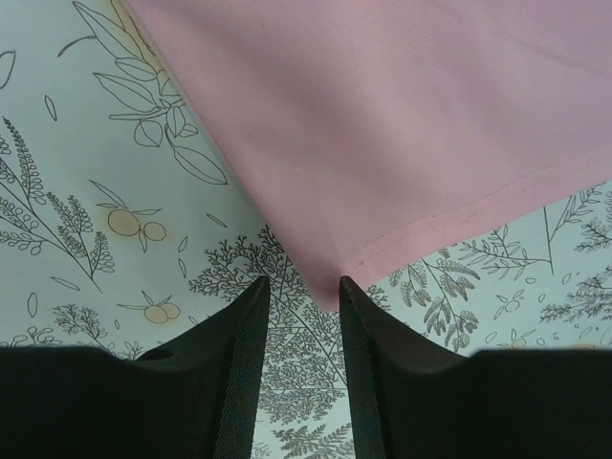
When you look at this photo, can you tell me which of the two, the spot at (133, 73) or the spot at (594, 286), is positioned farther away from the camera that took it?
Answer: The spot at (594, 286)
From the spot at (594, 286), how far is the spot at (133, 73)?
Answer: 0.232m
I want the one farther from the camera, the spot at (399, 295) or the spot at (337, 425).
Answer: The spot at (337, 425)
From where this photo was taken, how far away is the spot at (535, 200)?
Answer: 0.155m
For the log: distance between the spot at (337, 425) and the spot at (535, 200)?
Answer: 0.177m
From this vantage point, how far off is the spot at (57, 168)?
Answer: 0.121m
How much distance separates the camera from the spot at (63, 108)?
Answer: 0.111m
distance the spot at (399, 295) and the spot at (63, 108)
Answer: 0.150m
